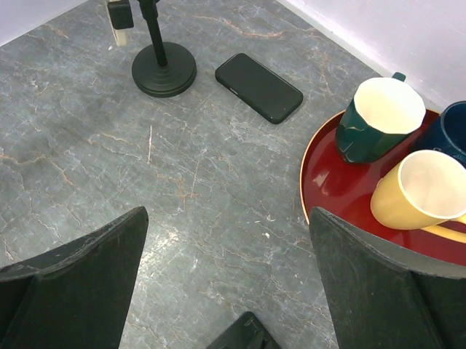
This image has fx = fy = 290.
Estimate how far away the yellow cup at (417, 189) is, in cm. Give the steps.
Real size ≈ 9.3 cm
Edge pixels: (417, 150), (417, 229)
Size in the image = 229 - 150 = 79 px
Distance = focal length × real size / size in the image = 290 × 9.3 / 79 = 34.1 cm
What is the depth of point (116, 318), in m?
0.110
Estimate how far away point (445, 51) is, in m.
0.434
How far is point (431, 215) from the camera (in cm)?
29.3
